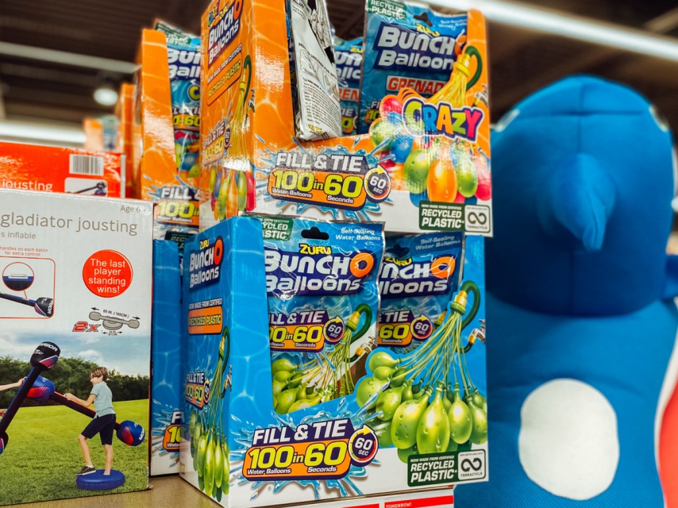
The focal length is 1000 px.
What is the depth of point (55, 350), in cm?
109.7
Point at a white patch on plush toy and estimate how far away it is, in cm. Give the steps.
Location: (568, 439)
Opposite edges: (555, 379), (583, 500)
Size in the image = sqrt((583 - 555)^2 + (500 - 379)^2) = 124 px
Actual size ≈ 16.3 cm
Distance = focal length * actual size / size in the image = 1000 * 16.3 / 124 = 131.5 cm
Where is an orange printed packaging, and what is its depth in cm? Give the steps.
Location: (161, 139)
Opposite edges: (157, 31), (175, 241)
Size in the image = sqrt((175 - 157)^2 + (241 - 31)^2) = 211 px
Actual size ≈ 27.6 cm
Distance = focal length * actual size / size in the image = 1000 * 27.6 / 211 = 130.8 cm
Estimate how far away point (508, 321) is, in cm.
146.4
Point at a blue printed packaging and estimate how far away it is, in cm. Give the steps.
Location: (167, 360)
Opposite edges: (165, 473), (167, 240)
Size in the image = sqrt((167 - 165)^2 + (473 - 240)^2) = 233 px
Actual size ≈ 28.6 cm
Distance = focal length * actual size / size in the image = 1000 * 28.6 / 233 = 122.7 cm
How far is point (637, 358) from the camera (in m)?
1.384
